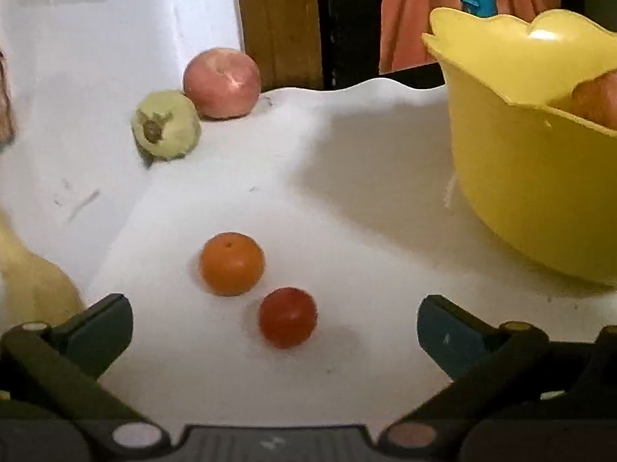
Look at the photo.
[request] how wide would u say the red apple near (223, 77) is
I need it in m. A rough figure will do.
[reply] approximately 0.07 m
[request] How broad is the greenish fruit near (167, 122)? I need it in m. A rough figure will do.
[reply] approximately 0.05 m
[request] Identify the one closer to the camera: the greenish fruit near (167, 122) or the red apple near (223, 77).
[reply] the greenish fruit
